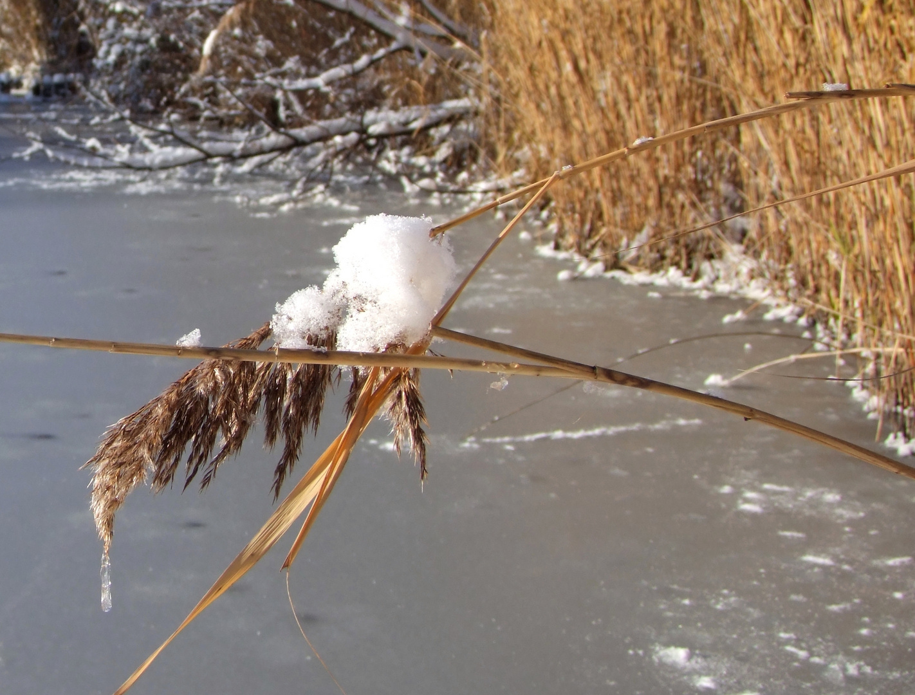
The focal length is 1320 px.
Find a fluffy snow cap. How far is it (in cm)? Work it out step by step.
Pixel: (373, 287)
Edges: (278, 344), (448, 246)
Size in pixels = √((448 - 278)² + (344 - 246)²) = 196 px
Real size ≈ 12.5 cm
Depth = focal length × real size / size in pixels = 1320 × 12.5 / 196 = 84.2 cm
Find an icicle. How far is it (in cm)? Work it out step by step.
Pixel: (106, 582)
Edges: (105, 550), (106, 612)
Size in pixels = √((106 - 105)² + (612 - 550)²) = 62 px
Real size ≈ 4.2 cm
Depth = focal length × real size / size in pixels = 1320 × 4.2 / 62 = 89.4 cm
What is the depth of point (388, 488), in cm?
129.7
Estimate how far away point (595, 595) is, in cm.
111.5
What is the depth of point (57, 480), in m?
1.307
